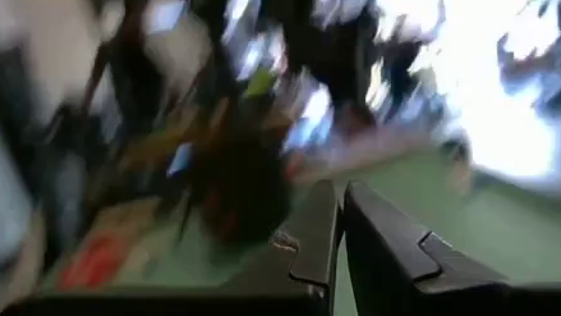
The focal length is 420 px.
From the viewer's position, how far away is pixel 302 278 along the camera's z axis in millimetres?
62

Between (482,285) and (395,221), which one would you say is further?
(395,221)

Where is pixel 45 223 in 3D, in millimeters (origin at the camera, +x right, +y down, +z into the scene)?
(-403, 111, 751)

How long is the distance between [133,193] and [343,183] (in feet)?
1.33

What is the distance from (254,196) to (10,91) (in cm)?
45.9

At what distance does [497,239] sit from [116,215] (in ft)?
2.30

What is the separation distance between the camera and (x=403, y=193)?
0.64m

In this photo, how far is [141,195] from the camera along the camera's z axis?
32.97 inches

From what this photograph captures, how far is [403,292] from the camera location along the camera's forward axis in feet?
0.21

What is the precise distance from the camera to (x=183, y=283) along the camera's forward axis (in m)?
0.55

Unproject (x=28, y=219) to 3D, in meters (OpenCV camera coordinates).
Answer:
(-0.415, 0.100, 0.723)

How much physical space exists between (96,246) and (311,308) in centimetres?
77.3

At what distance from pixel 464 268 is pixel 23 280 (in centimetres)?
75.6

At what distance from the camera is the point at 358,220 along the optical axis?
0.09m

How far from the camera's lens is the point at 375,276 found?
3.07 inches

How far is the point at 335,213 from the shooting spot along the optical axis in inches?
3.35

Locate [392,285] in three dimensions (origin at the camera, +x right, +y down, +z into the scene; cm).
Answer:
(1.9, 2.1, 6.9)

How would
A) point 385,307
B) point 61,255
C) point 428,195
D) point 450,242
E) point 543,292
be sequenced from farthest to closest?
point 61,255
point 428,195
point 450,242
point 385,307
point 543,292

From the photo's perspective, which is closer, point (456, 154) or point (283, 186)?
point (283, 186)

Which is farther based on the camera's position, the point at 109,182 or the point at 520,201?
the point at 109,182

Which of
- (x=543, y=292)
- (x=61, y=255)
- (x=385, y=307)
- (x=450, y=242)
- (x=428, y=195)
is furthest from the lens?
(x=61, y=255)

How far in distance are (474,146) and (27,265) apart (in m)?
0.79

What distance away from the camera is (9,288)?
0.67 m
